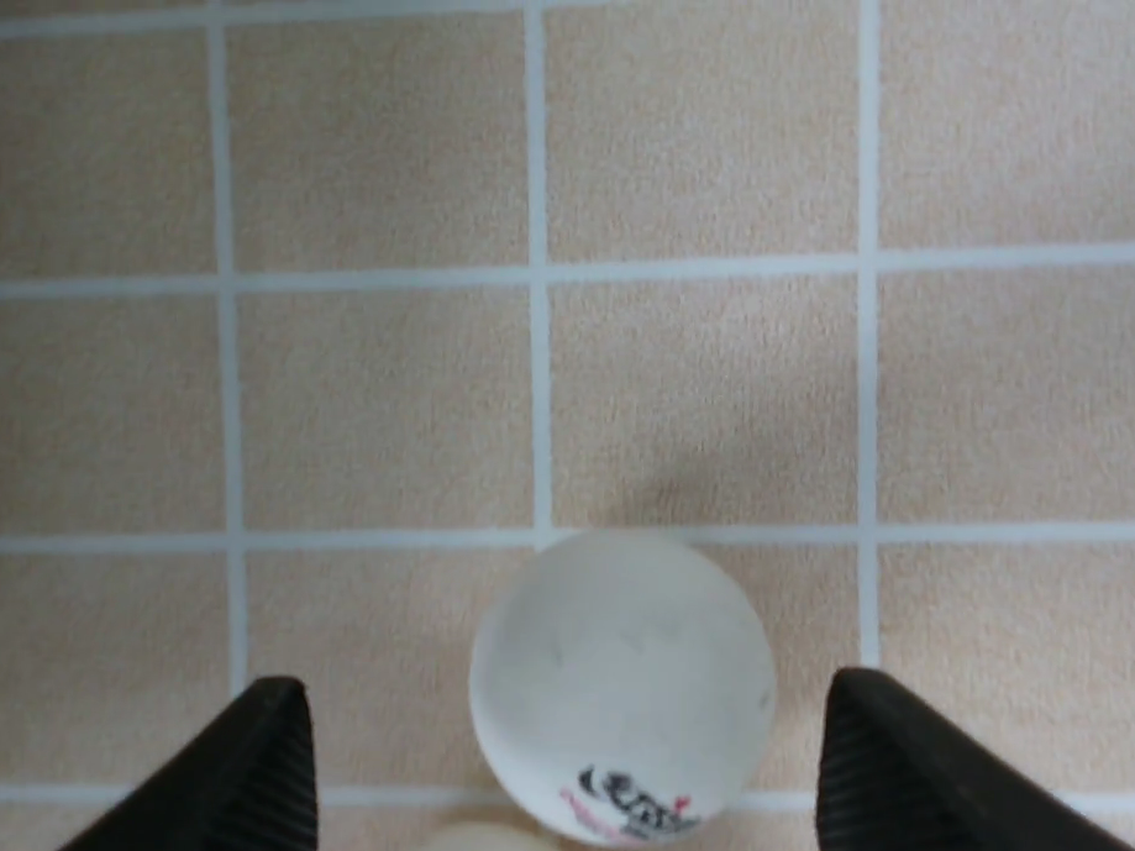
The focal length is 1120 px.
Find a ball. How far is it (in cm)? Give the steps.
Location: (624, 662)
Endpoints: (469, 689), (776, 689)
Size in the image = 776 − 469 = 307 px
Physical size ≈ 3.8 cm
Distance = focal length × physical size / size in the image = 1120 × 3.8 / 307 = 13.9 cm
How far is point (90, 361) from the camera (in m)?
0.171
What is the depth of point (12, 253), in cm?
17.1
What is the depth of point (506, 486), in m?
0.167
